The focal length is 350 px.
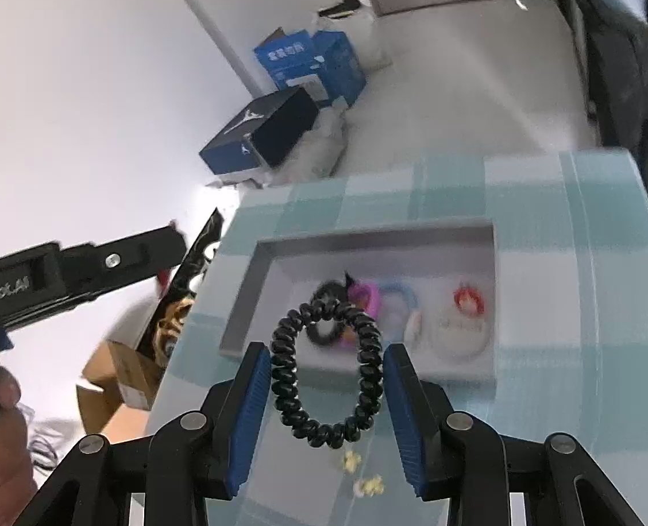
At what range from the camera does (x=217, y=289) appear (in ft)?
1.21

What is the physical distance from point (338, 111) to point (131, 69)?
73.0 cm

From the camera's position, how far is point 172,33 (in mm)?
934

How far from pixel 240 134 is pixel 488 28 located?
1.36 m

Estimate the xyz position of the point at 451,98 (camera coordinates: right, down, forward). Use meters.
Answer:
(0.453, -0.588, 1.111)

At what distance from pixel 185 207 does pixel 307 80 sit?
2.265ft

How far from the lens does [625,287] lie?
7.09 inches

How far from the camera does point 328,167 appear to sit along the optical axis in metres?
1.08

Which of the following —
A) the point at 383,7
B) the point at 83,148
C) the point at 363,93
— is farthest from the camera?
the point at 383,7

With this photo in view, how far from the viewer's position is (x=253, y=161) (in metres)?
1.01

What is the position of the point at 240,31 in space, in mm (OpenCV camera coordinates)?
(-339, -937, 1185)

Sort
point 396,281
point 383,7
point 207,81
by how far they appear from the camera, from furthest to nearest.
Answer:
point 383,7 → point 207,81 → point 396,281

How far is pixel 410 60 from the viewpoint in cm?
140.7

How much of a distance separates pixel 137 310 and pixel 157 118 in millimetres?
601

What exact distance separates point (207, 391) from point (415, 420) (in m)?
0.27

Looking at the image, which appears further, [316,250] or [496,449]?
[316,250]

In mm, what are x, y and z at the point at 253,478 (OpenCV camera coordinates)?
(-55, 164, 232)

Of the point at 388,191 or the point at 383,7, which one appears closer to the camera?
the point at 388,191

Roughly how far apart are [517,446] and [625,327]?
0.602ft

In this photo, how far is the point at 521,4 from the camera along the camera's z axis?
1.39 m

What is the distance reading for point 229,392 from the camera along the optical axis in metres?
0.09

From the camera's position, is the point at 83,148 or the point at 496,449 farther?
the point at 83,148

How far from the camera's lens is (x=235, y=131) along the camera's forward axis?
42.03 inches
